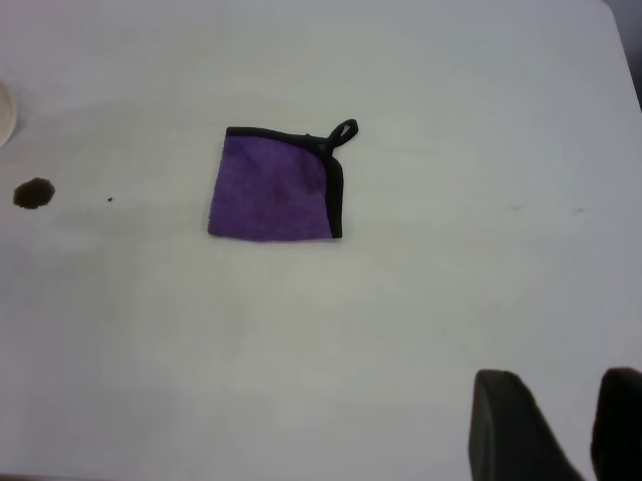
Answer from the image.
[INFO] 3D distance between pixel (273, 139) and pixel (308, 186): 2.5 inches
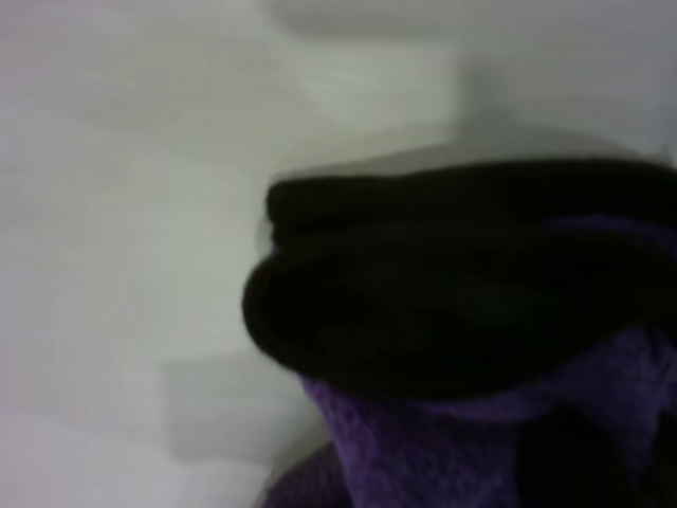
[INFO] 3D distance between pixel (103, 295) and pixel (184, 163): 1.2 inches
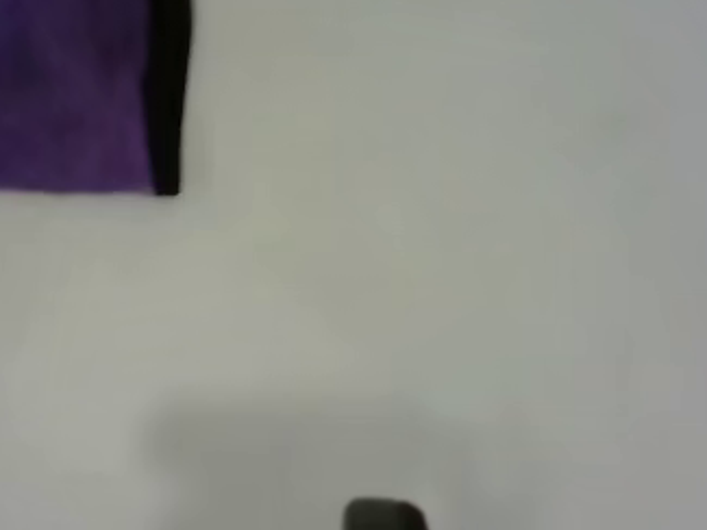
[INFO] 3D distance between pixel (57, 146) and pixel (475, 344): 6.6 inches
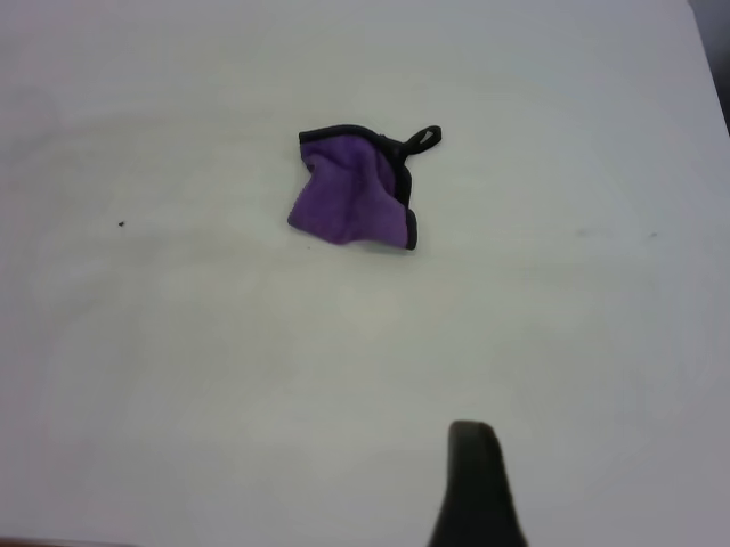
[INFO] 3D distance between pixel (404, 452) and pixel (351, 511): 2.0 inches
